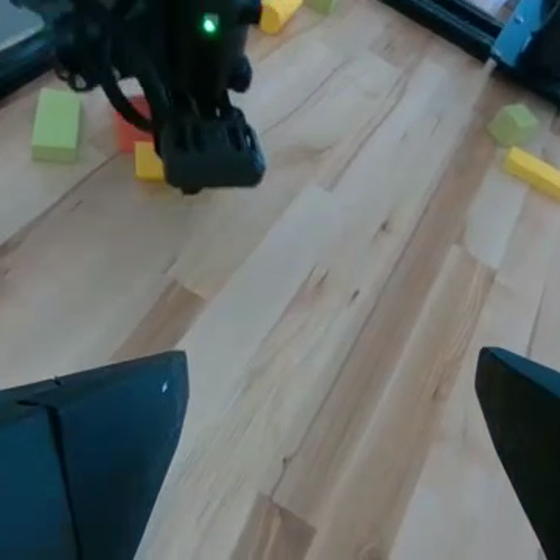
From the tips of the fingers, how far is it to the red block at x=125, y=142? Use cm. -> approx 33.4 cm
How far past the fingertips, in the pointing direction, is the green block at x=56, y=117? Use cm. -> Around 29.3 cm forward.
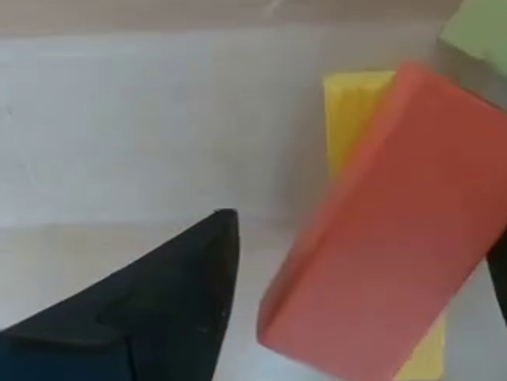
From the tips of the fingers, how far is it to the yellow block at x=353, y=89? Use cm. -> approx 3.1 cm
